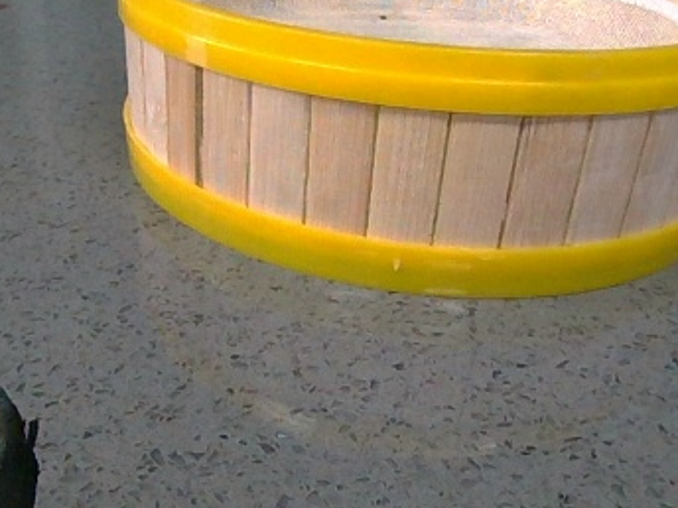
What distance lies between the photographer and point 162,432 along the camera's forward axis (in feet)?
0.534

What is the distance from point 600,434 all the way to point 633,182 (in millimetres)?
73

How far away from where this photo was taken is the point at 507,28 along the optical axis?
365 mm

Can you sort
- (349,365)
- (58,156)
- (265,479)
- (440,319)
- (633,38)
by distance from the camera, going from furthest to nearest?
(633,38)
(58,156)
(440,319)
(349,365)
(265,479)

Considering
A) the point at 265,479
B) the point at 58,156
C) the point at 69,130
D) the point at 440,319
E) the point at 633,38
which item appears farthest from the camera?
the point at 633,38

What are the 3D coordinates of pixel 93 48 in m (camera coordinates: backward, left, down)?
(-0.405, 0.128, -0.107)

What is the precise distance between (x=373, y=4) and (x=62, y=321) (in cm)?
24.0

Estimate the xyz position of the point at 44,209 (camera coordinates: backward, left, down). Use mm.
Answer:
(-245, 94, -14)

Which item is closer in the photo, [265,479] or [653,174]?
[265,479]

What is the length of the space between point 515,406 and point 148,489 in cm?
8.3

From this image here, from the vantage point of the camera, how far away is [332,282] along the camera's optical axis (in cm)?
22.0

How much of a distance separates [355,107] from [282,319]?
0.185ft

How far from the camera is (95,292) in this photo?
0.677 ft

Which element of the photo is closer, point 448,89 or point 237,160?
point 448,89

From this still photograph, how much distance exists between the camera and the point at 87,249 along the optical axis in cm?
22.6

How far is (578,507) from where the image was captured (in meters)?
0.155

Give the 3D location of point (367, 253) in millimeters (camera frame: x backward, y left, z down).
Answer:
(-213, -7, 0)

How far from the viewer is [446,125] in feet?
0.634

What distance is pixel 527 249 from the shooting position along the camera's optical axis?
0.696 feet

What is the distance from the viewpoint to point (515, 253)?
21.1cm

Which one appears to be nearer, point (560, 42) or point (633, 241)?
point (633, 241)

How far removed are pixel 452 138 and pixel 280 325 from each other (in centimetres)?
6.3

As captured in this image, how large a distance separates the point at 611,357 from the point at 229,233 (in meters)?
0.109
